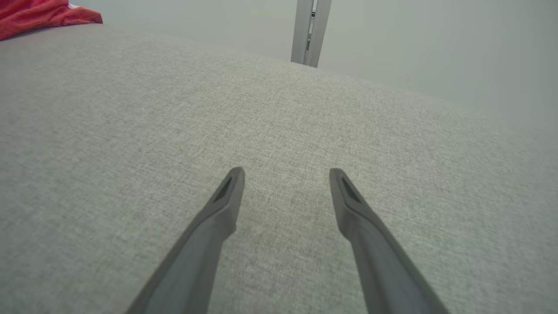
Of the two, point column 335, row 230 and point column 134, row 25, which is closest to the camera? Point column 335, row 230.
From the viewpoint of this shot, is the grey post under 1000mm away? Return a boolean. True
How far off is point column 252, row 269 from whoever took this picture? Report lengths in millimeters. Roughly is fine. 91mm.
